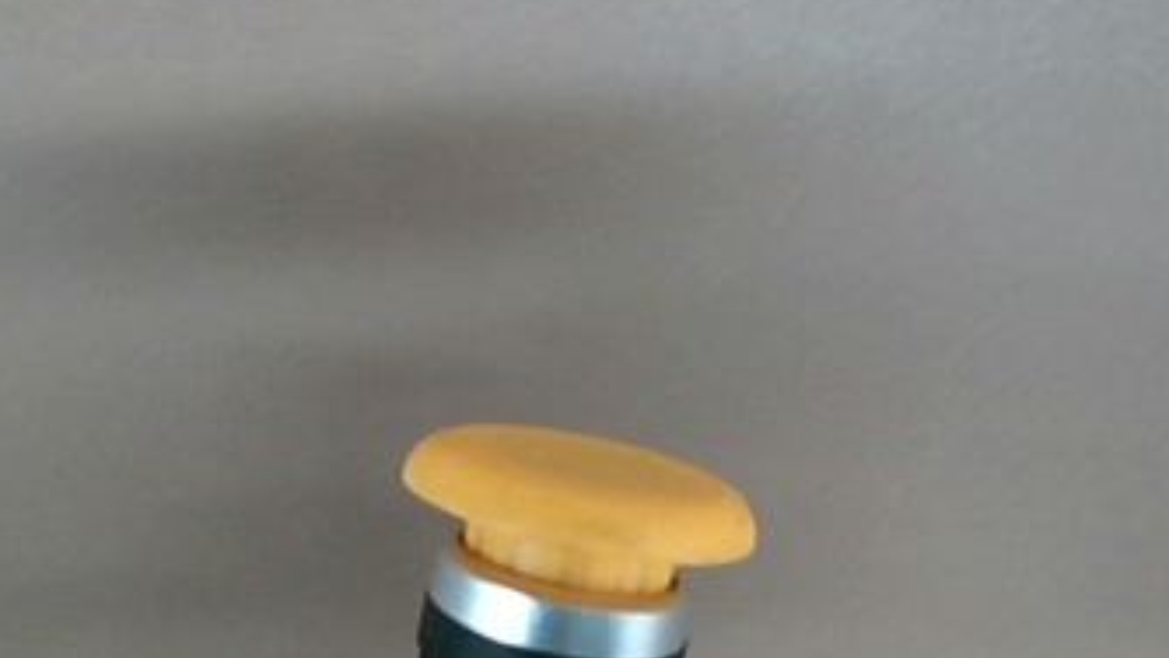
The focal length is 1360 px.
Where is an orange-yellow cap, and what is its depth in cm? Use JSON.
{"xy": [600, 519], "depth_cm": 14.2}
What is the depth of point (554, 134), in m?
0.281
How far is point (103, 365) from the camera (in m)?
0.294
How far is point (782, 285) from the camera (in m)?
0.286
